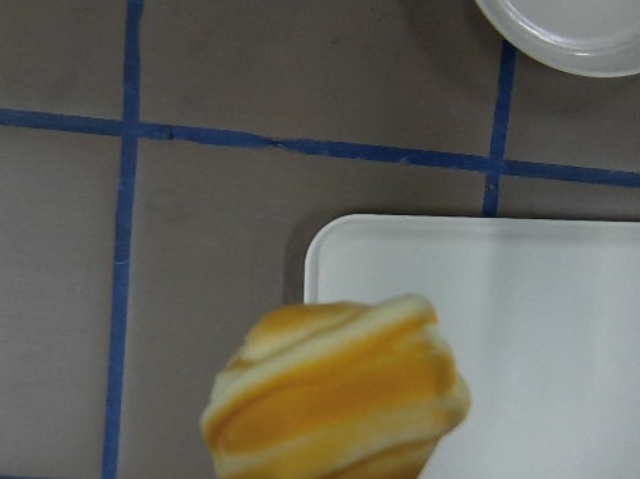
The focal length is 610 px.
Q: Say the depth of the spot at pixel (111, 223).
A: 383 millimeters
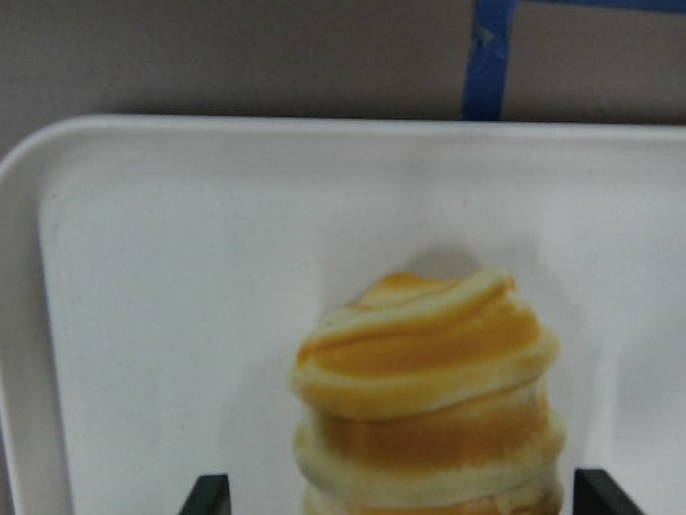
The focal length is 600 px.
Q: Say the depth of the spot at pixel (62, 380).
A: 169 millimeters
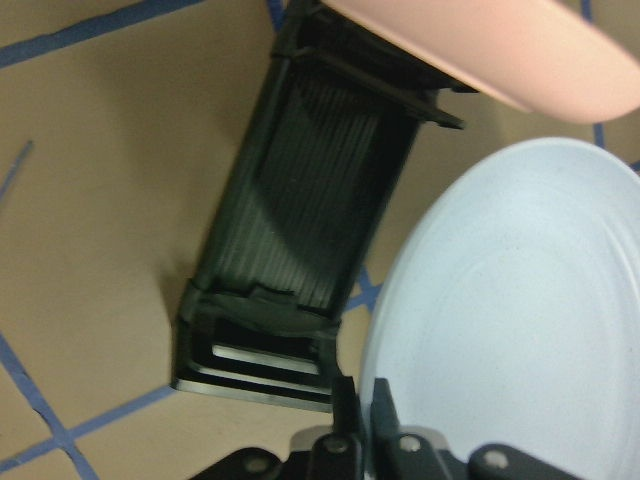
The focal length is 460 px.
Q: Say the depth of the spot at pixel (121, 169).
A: 291 millimeters
